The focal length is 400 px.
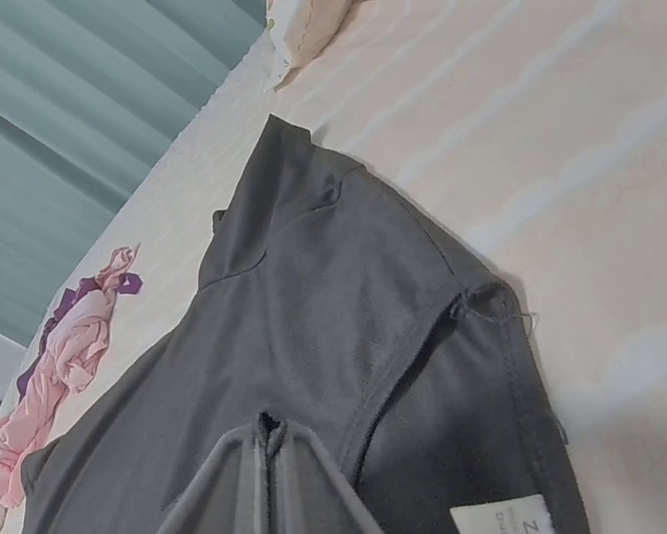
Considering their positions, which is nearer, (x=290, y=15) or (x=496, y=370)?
(x=496, y=370)

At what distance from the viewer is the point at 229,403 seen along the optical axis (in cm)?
22.9

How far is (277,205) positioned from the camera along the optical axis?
300mm

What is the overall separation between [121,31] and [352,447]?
1597mm

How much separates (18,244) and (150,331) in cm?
195.5

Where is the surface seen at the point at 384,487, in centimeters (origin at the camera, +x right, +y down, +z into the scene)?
(1.9, 7.4, 12.9)

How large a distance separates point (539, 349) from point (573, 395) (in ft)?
0.066

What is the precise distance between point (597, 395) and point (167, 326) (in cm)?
35.9

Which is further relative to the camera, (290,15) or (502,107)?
(290,15)

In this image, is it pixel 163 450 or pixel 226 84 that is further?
pixel 226 84

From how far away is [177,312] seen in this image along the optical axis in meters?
0.369

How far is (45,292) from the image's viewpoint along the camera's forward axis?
193.5 centimetres

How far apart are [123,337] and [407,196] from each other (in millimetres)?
414

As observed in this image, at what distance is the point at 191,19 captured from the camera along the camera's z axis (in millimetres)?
1213

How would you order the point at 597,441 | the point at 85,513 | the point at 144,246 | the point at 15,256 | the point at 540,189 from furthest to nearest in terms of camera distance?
1. the point at 15,256
2. the point at 144,246
3. the point at 85,513
4. the point at 540,189
5. the point at 597,441

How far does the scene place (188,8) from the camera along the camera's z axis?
1.186 metres

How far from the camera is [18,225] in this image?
1.634m

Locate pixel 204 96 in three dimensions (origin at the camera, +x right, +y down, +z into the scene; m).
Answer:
(-0.485, -0.659, 1.405)

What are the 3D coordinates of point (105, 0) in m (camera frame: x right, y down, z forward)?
(-0.800, -0.967, 1.099)

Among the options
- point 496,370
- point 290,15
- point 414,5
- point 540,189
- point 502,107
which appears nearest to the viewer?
point 496,370

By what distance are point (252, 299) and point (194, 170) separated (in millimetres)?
472

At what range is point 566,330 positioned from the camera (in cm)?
12.5

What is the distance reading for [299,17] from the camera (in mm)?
449
